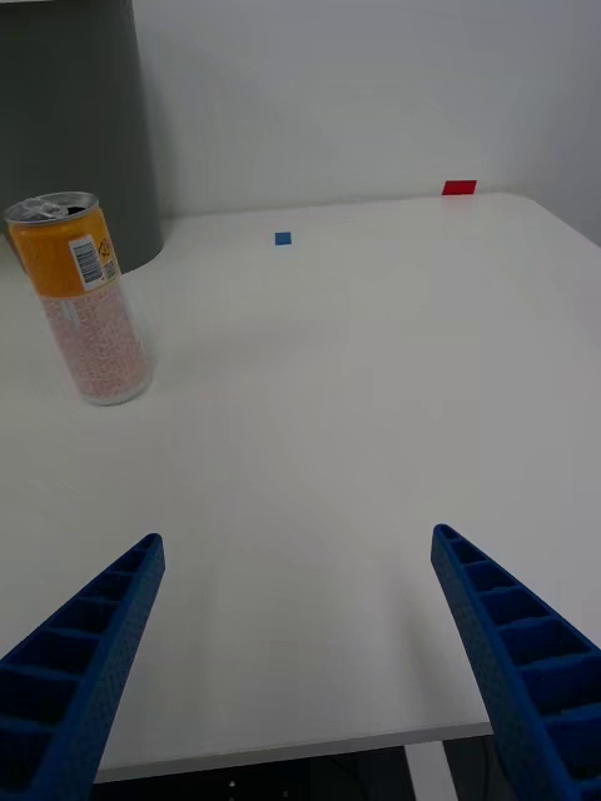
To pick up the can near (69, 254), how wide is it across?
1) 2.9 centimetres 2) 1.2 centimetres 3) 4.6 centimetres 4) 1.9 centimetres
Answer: 3)
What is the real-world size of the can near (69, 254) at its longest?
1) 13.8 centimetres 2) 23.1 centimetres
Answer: 1)
